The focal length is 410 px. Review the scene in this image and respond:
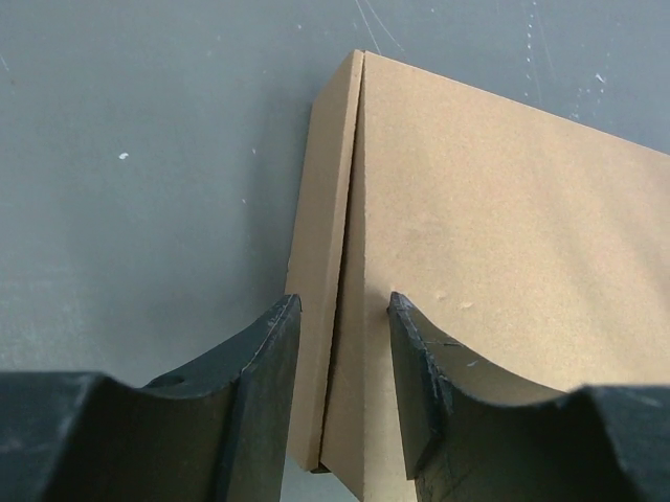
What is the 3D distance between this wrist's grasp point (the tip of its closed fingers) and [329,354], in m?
0.02

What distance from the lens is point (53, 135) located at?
183 mm

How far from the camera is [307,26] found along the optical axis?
0.776 feet

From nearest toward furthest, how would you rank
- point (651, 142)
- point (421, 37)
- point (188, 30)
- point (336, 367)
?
point (336, 367), point (188, 30), point (421, 37), point (651, 142)

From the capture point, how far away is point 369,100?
0.17 metres

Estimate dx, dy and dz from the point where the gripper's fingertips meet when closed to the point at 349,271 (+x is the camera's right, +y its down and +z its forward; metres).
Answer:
(0.002, -0.012, 0.008)

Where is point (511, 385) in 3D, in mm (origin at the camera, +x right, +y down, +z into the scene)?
(29, 23, 70)

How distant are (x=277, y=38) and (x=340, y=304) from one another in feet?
0.53

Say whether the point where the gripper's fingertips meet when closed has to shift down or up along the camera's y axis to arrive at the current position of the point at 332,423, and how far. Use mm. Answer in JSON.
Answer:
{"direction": "down", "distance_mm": 43}

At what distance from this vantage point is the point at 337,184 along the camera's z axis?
0.550 ft

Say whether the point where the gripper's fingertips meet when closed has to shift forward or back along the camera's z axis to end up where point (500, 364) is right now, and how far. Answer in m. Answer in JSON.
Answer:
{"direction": "forward", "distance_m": 0.019}

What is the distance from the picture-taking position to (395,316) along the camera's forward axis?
0.13m

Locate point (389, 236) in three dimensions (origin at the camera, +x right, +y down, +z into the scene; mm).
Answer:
(19, -6, 157)

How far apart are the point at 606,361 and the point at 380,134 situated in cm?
15.1

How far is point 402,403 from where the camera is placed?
11.2 centimetres

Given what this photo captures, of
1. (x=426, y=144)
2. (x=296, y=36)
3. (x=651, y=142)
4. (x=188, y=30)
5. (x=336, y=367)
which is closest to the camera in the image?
(x=336, y=367)

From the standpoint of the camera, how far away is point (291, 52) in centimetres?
23.2

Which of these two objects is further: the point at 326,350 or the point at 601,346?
the point at 601,346

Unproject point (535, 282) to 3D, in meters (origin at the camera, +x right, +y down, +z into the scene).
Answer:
(0.088, 0.014, 0.184)

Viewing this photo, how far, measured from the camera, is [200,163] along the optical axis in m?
0.21

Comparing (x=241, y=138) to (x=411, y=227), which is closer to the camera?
(x=411, y=227)

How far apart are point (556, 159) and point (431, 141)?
0.08 meters

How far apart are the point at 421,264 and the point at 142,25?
180mm

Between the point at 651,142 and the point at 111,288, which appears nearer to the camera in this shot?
the point at 111,288

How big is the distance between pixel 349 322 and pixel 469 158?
9.2 cm

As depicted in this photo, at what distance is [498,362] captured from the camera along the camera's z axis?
6.61 inches

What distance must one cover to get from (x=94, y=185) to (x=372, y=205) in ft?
0.43
